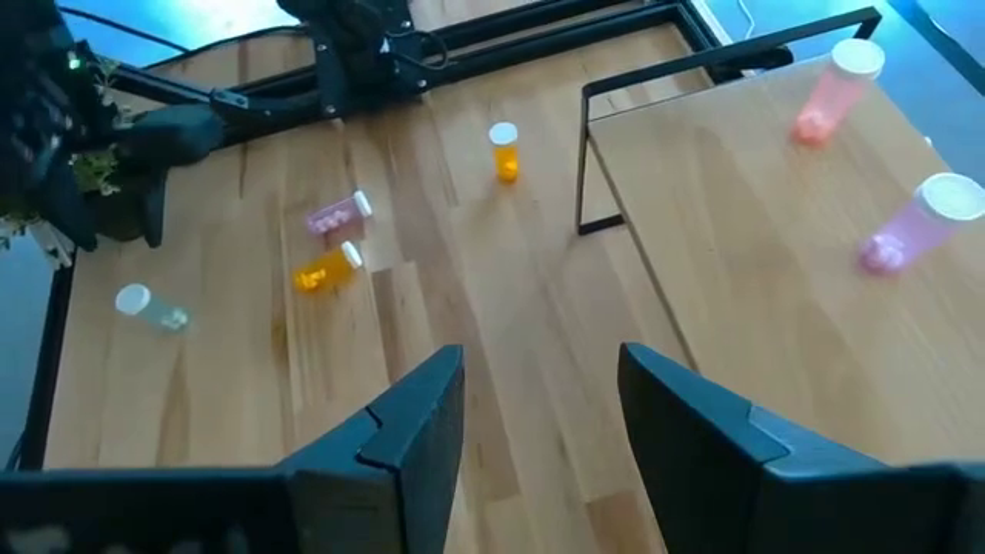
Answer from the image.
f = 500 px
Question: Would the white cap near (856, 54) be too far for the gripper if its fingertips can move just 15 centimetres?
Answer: yes

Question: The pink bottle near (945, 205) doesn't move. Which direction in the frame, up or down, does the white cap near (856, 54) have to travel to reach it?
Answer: down

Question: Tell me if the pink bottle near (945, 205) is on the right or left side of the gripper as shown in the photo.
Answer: right

